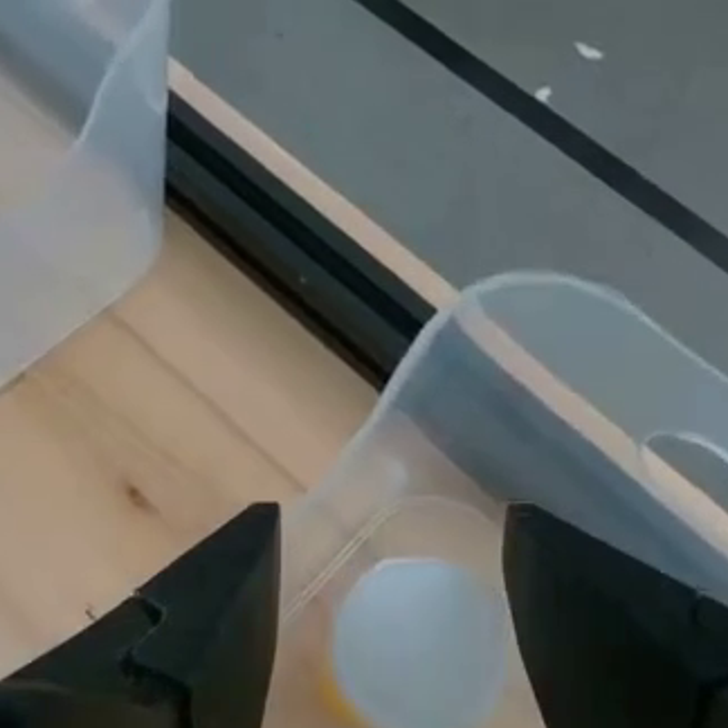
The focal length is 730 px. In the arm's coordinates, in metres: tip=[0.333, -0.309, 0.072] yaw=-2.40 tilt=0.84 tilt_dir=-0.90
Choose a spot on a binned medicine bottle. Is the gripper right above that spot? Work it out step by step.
Binned medicine bottle: at (419, 650)
Spot straight below the gripper: (370, 596)
Gap right in the picture ≈ 0.010 m
Gap up in the picture ≈ -0.010 m
Picture right, in the arm's axes = (cos(yaw), sin(yaw)) = (cos(-2.40), sin(-2.40)) = (-0.737, -0.675)
Picture up, in the arm's axes = (-sin(yaw), cos(yaw)) = (0.675, -0.737)
Move = gap right × picture right + gap up × picture up = 0.010 × (-0.737, -0.675) + (-0.010) × (0.675, -0.737) = (-0.014, 0.001) m
Target = tip + move = (0.333, -0.309) + (-0.014, 0.001) = (0.319, -0.308) m
Distance to move = √((-0.014)² + 0.001²) = 0.014 m
Lined up (within 0.02 m)? 0.014 < 0.02, so yes
